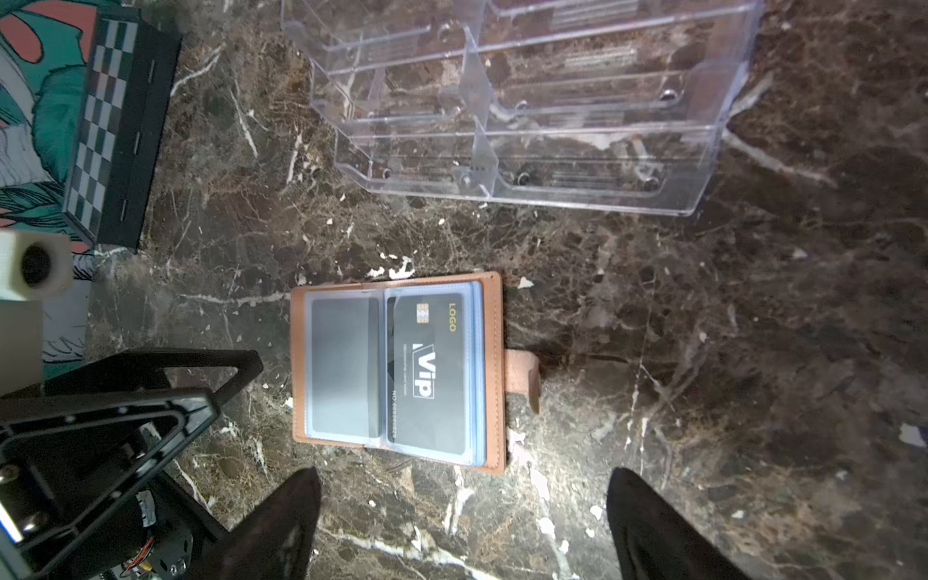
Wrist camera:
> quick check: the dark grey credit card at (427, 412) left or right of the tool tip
That's left.
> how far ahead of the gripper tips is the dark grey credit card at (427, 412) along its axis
Around 8.2 centimeters to go.
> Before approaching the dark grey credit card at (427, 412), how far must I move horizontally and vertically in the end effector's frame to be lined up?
It's 2.1 centimeters left and 5.5 centimeters down in the gripper's frame.
